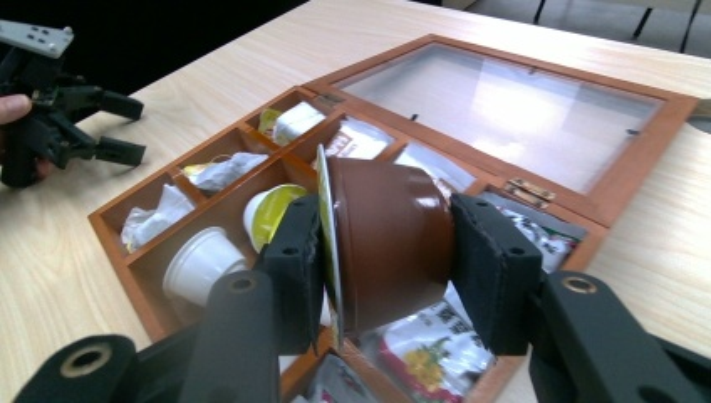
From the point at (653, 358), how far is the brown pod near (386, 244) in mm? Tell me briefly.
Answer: 50 mm or so.
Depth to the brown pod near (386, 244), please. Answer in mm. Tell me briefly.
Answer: The depth is 84 mm.
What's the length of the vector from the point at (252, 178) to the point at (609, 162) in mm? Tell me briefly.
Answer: 249 mm or so.
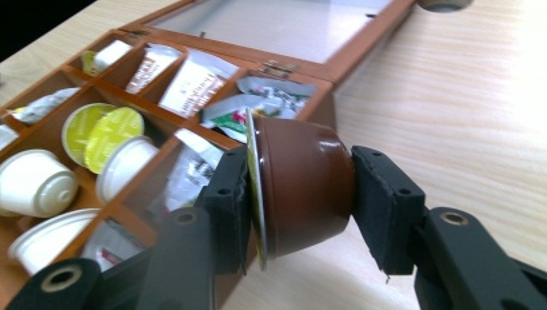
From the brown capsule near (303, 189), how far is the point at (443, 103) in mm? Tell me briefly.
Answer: 180 mm or so.
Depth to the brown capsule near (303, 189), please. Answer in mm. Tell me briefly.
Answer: The depth is 84 mm.
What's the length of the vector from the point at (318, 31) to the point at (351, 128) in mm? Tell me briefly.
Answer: 130 mm or so.
